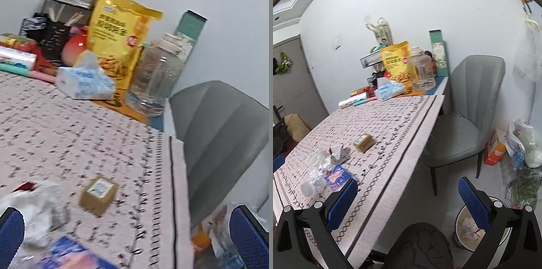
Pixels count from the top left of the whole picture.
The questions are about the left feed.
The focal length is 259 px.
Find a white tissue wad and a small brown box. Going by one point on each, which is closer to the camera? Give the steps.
White tissue wad: pixel (37, 212), depth ~ 21.1 cm
Small brown box: pixel (98, 194), depth ~ 29.9 cm
Compare the depths: 21.1 < 29.9
Answer: white tissue wad
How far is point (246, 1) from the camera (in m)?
0.886
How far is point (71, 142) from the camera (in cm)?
43.3
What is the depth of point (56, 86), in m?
0.625
